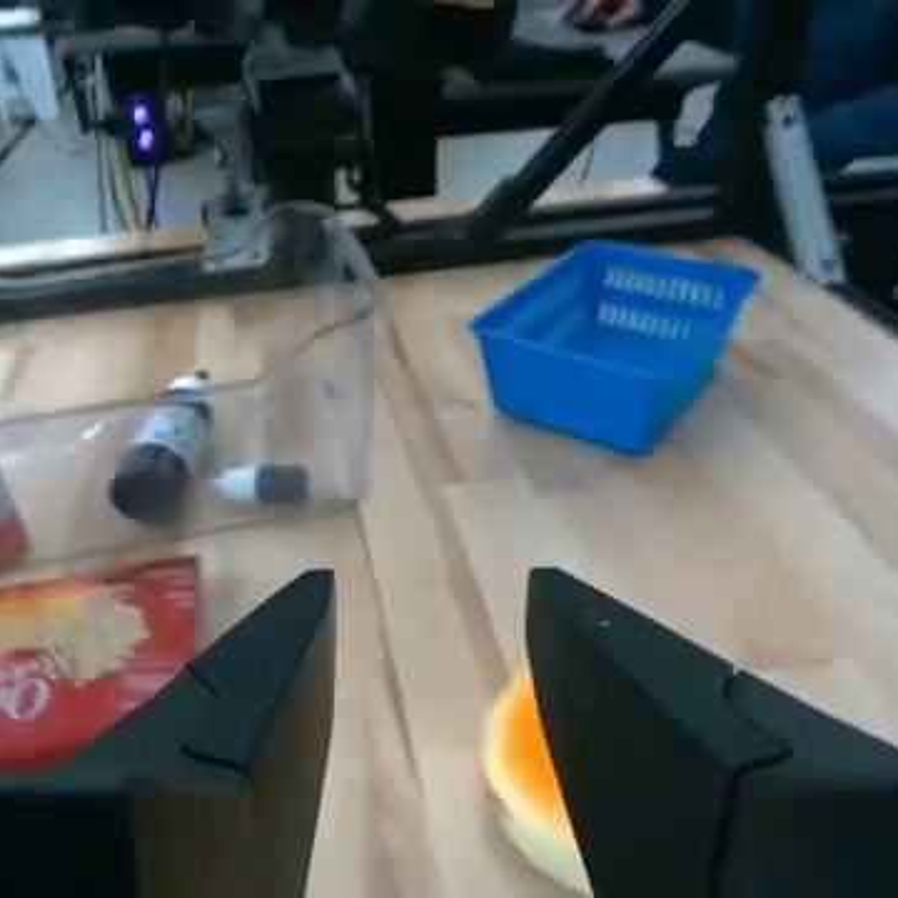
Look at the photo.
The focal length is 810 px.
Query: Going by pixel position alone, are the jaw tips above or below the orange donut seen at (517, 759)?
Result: above
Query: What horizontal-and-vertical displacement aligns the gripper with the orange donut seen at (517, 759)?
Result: right: 38 millimetres, down: 121 millimetres
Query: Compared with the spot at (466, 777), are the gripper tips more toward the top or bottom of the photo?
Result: top
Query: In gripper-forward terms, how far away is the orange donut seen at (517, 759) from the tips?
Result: 109 millimetres
